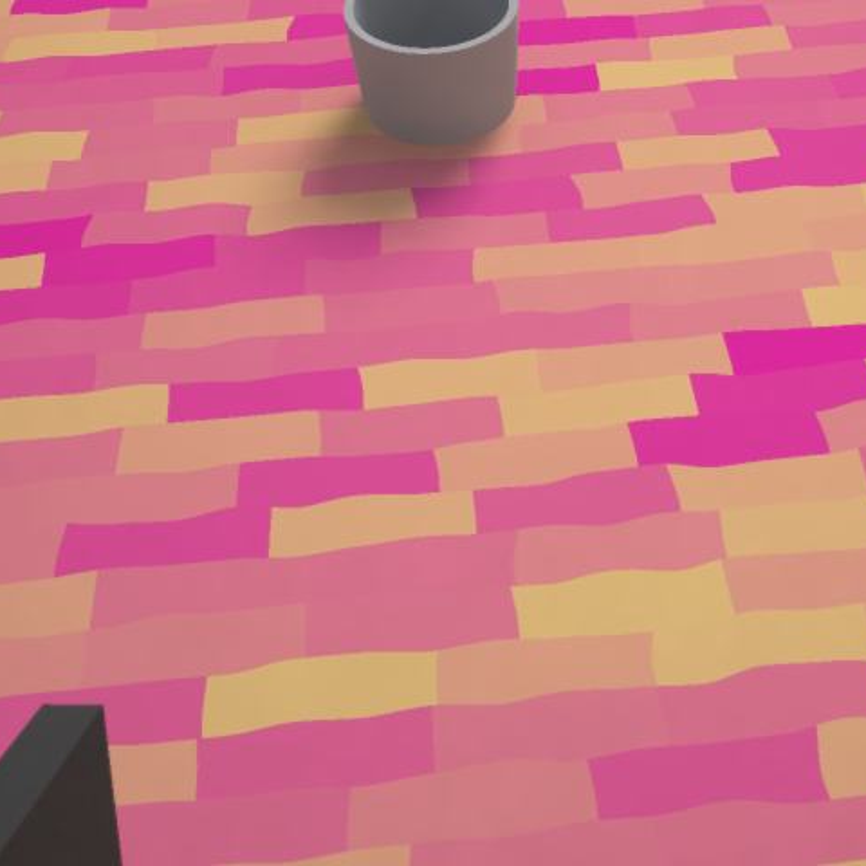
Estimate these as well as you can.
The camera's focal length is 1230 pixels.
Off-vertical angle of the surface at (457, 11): 4°
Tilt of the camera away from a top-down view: 41°
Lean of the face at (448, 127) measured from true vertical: 4°
